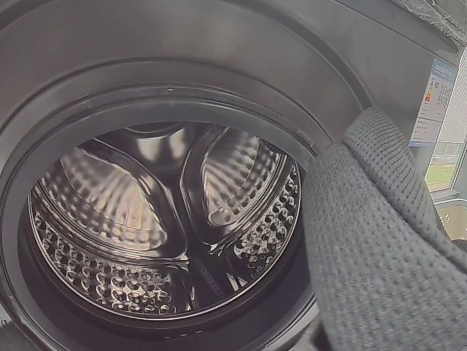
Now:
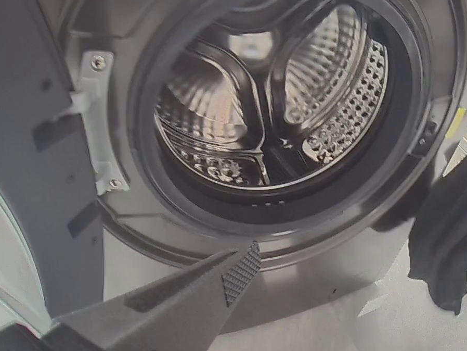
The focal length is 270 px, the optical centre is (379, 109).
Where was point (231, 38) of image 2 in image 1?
[135, 140]
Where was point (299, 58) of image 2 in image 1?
[217, 157]
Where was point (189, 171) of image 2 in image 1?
[85, 303]
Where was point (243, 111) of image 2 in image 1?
[158, 216]
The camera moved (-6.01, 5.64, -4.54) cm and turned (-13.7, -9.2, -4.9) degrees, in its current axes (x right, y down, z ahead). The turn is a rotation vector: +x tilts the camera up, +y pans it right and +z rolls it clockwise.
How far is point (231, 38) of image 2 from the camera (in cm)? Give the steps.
In image 1: (135, 140)
Lens distortion: too large to triangulate
Depth by eye ≈ 44.3 cm
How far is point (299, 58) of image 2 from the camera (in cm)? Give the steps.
In image 1: (217, 157)
Lens distortion: too large to triangulate
Depth by eye ≈ 54.8 cm
